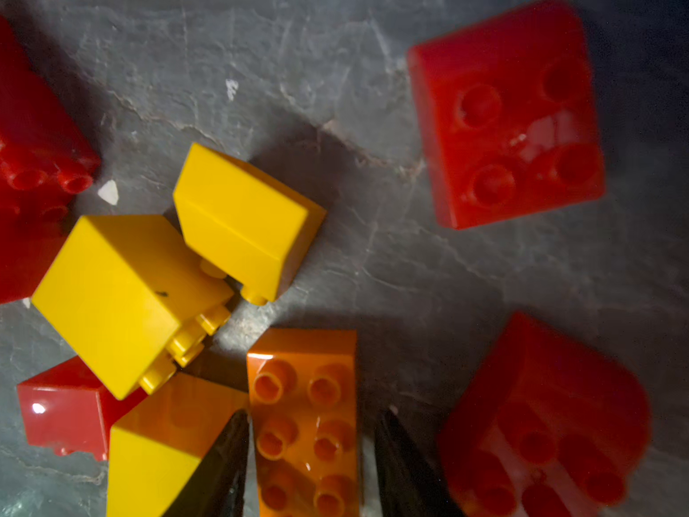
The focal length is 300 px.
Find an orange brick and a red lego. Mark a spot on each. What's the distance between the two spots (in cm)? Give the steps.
Orange brick: pixel (302, 386), depth ~ 8.5 cm
Red lego: pixel (545, 434), depth ~ 7.2 cm
Gap in the image plane ~ 5.9 cm
Depth gap = 8.5 - 7.2 = 1.3 cm
Distance = sqrt(gap in the image plane**2 + depth gap**2) = sqrt(5.9**2 + 1.3**2) = 6.0 cm
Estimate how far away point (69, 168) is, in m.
0.100
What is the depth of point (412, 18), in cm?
8.5
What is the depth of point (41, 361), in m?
0.132
